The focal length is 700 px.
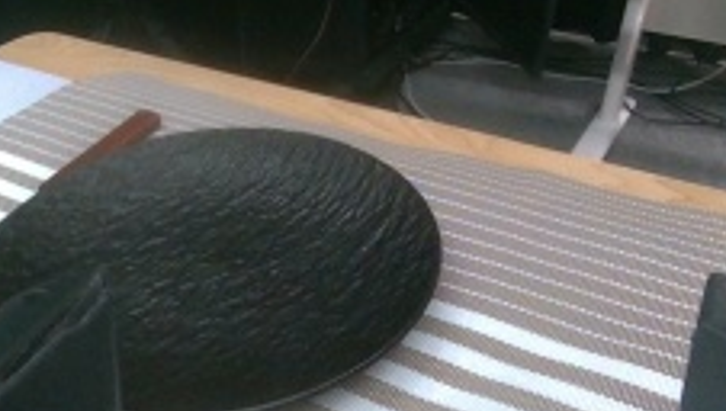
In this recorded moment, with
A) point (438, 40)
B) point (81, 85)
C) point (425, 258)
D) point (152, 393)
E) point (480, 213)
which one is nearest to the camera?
point (152, 393)

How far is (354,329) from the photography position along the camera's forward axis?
283 mm

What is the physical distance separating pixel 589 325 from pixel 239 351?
154mm

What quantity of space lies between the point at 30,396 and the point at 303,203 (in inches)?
11.80

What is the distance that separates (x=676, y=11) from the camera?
1579 millimetres

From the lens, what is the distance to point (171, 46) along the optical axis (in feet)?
5.193

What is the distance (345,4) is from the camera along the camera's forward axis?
1591mm

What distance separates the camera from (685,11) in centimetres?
157.0

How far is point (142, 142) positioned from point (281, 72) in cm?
133.0

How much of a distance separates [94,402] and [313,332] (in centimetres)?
21.2

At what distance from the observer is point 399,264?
0.316 meters

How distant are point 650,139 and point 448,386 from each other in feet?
5.200

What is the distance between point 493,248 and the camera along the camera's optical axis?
356 millimetres

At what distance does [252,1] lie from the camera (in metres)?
1.587

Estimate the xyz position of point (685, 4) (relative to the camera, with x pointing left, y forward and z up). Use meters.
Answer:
(-0.684, 1.561, 0.423)

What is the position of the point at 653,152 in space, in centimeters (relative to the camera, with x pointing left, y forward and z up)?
(-67.1, 166.7, 11.9)

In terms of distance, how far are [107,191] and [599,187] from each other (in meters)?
0.281

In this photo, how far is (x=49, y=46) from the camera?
612 millimetres

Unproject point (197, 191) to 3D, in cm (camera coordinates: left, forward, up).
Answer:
(8.9, 37.5, 0.7)

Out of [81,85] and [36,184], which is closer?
[36,184]

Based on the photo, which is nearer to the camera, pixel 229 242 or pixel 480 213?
pixel 229 242

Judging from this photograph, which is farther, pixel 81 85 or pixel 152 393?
pixel 81 85

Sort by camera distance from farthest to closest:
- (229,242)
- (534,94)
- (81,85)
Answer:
(534,94) > (81,85) > (229,242)
